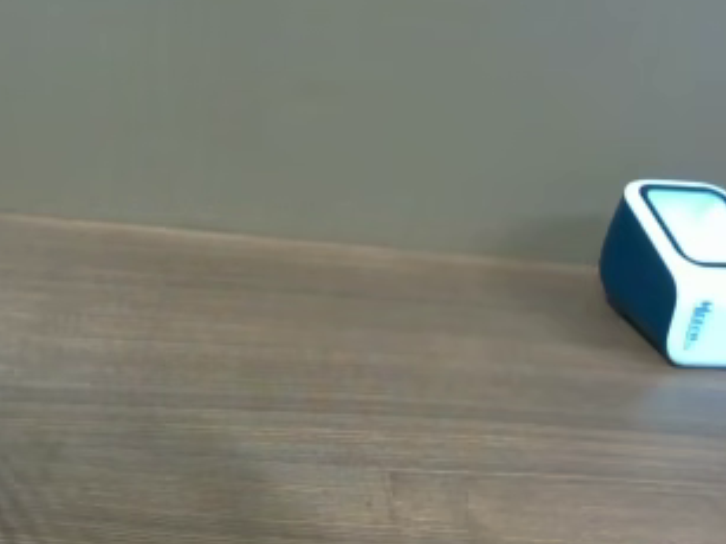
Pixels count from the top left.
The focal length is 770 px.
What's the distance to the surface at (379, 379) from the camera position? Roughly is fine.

The camera is 463 millimeters from the surface at (379, 379).

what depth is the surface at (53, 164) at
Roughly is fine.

584 millimeters or so.

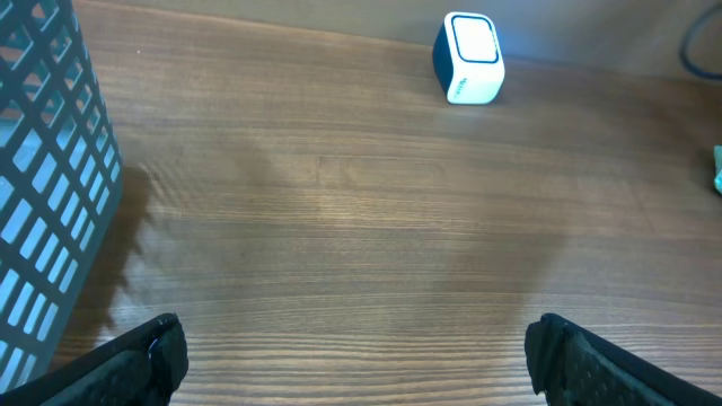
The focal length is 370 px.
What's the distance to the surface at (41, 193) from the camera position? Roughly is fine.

The camera is 234 millimeters from the surface at (41, 193).

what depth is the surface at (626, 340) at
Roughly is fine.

410 millimeters or so.

